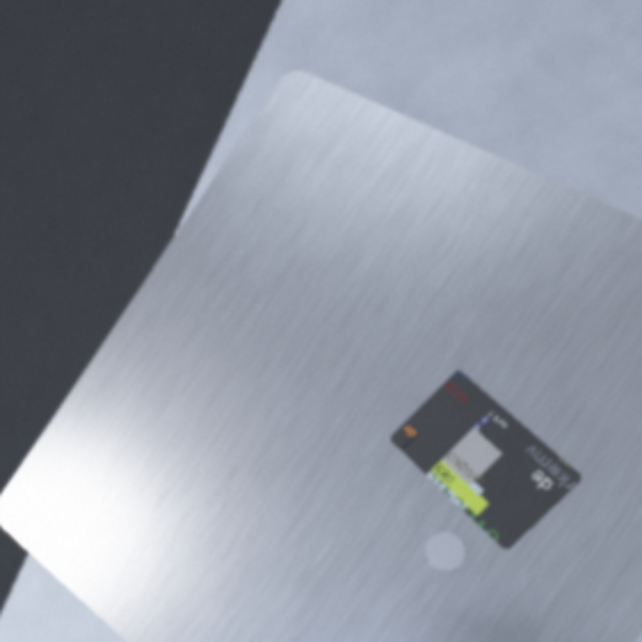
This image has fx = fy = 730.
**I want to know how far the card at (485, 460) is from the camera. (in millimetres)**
390

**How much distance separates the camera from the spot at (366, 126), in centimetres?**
47.6

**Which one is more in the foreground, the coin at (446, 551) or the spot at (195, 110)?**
coin at (446, 551)

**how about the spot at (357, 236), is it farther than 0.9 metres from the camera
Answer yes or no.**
No

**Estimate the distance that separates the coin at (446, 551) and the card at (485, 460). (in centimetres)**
5.2

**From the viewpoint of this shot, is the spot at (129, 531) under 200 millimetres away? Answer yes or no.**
No

